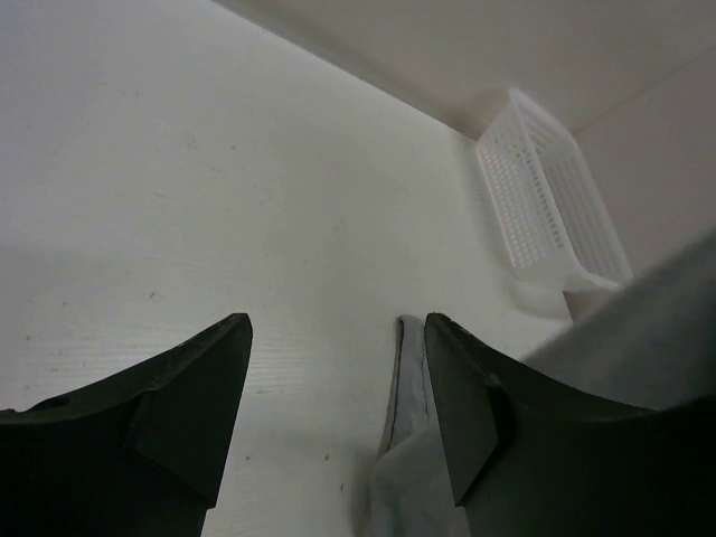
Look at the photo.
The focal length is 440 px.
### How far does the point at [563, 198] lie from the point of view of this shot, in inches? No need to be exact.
Depth: 34 in.

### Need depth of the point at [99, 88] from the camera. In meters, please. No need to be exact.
I'd estimate 0.35 m.

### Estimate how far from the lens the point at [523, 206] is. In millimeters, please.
682 mm.

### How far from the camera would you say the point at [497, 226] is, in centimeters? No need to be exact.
It's 71 cm away.

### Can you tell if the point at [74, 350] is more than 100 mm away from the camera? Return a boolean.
true

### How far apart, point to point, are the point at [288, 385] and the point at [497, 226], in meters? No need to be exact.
Roughly 0.49 m in a straight line.

